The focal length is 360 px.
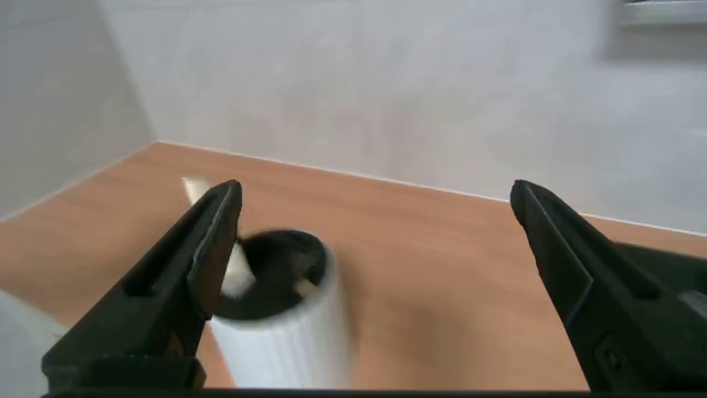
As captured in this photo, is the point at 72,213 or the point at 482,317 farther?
the point at 72,213

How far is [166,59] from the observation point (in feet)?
3.365

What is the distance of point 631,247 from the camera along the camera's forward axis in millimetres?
687

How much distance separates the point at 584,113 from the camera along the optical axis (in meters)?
0.664

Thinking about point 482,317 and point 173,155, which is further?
point 173,155

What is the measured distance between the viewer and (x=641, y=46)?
579 mm

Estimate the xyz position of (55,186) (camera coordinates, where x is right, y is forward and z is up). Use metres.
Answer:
(-0.816, 0.992, 0.031)

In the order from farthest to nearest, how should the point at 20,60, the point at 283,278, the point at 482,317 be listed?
the point at 20,60 > the point at 482,317 > the point at 283,278

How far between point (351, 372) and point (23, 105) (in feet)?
3.395

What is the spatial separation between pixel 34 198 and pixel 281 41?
2.558 feet

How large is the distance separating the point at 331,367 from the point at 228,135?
2.770ft

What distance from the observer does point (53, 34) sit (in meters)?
0.933

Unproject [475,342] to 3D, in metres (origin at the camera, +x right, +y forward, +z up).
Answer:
(0.188, 0.546, -0.219)

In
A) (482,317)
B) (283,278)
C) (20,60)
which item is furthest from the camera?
(20,60)

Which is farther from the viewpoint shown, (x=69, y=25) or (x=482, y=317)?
(x=69, y=25)

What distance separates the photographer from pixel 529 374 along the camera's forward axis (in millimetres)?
496

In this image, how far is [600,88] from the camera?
2.080 ft

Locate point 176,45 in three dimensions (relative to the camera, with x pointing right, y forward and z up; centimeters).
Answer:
(-47.7, 98.2, 41.4)

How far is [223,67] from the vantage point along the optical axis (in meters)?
0.955

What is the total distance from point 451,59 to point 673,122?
397 millimetres

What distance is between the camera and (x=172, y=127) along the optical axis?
1.182 metres

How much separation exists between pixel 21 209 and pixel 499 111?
119.6cm

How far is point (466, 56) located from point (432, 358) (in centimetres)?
54.4
